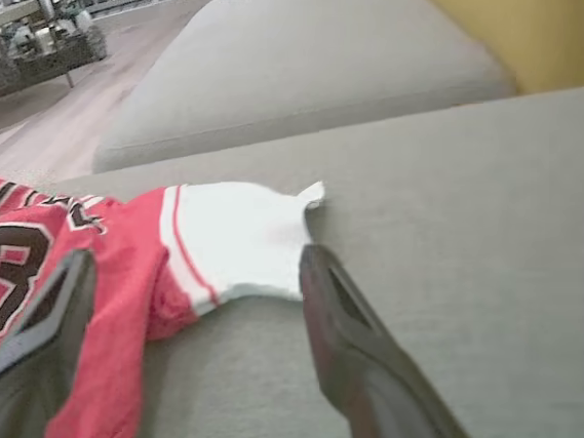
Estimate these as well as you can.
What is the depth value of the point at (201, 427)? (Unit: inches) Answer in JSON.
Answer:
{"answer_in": 9.0}
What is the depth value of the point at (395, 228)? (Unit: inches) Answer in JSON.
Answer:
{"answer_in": 12.5}
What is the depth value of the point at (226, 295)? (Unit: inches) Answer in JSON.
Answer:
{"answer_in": 10.9}
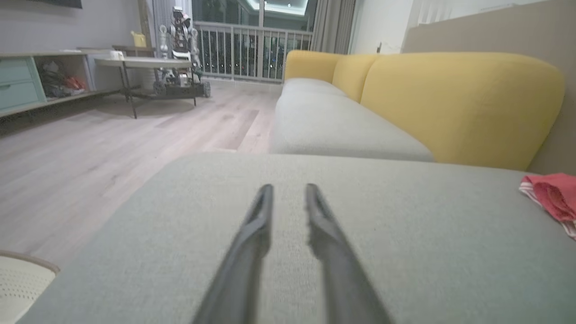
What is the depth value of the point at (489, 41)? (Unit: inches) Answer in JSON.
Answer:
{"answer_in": 36.4}
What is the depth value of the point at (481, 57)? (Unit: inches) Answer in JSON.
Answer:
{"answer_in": 27.0}
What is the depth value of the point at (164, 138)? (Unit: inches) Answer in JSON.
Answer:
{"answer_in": 60.8}
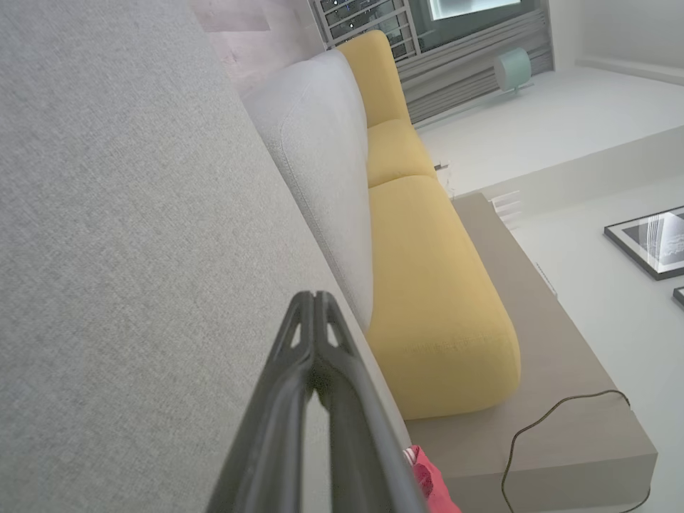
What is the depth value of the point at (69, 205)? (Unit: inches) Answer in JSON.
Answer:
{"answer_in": 5.9}
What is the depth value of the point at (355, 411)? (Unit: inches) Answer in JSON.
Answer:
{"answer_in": 2.6}
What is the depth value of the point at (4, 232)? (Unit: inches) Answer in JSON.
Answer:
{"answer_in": 4.8}
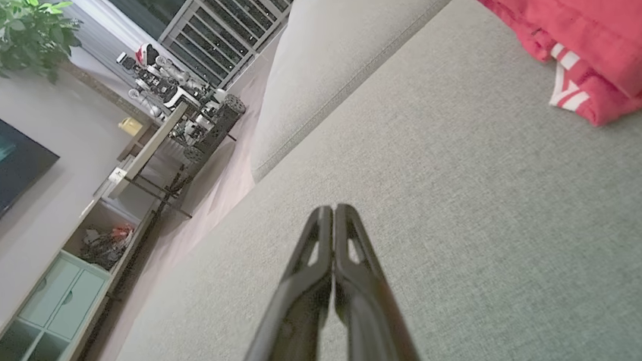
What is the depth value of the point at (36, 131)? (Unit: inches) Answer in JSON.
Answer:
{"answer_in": 113.4}
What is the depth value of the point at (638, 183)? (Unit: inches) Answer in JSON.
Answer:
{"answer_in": 6.3}
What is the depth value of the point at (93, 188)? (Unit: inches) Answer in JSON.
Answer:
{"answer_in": 117.4}
